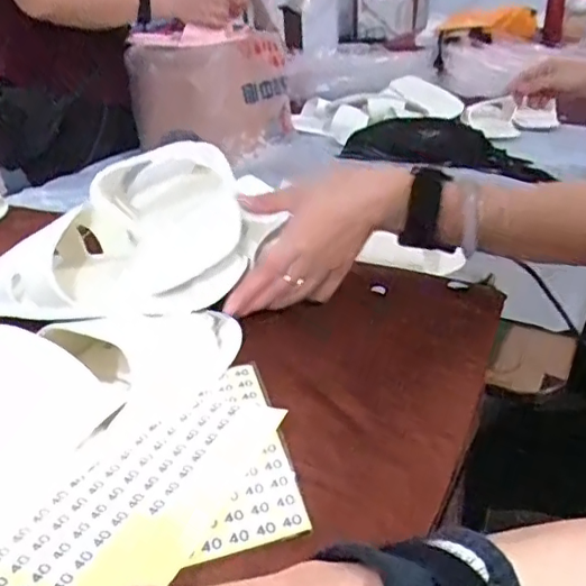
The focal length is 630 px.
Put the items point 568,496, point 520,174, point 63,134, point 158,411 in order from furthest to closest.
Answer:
point 63,134, point 520,174, point 568,496, point 158,411

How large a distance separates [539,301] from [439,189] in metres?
0.206

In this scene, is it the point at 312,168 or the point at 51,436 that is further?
the point at 312,168

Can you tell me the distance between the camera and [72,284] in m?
0.550

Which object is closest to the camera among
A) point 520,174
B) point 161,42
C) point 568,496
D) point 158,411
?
point 158,411

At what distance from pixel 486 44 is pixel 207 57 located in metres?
1.457

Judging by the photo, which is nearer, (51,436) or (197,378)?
(51,436)

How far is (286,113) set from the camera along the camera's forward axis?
1.452m

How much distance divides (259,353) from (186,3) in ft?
3.559

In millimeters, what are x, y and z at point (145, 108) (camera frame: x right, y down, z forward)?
(-319, -399, 1355)

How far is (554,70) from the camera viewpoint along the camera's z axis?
38.71 inches

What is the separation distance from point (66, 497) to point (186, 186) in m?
0.294

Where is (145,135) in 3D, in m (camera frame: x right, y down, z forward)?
(-0.328, -0.351, 1.396)

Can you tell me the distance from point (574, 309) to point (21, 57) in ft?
3.950

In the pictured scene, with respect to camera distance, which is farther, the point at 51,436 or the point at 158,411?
the point at 158,411

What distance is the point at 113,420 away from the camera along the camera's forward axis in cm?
38.8

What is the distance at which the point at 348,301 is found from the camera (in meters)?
0.527

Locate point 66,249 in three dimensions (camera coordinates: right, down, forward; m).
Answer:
(-0.229, -0.044, 0.635)

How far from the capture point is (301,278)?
1.606 ft

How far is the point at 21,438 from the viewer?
358 millimetres

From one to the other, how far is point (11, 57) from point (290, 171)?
63.4cm

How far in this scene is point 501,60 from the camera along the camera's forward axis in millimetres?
2193

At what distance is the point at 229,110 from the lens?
1325mm
